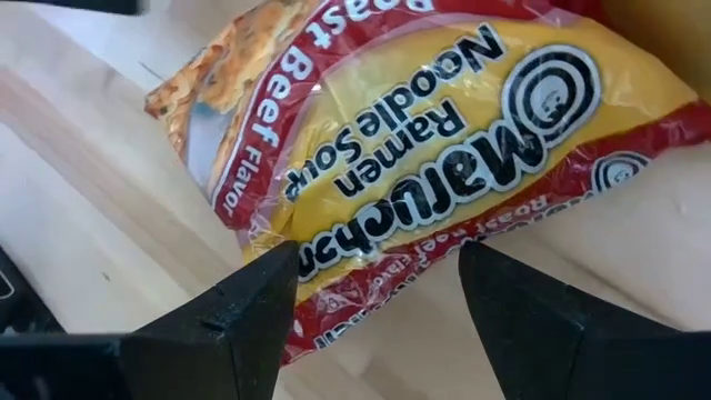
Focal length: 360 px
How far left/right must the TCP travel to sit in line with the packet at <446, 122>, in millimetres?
12mm to the right

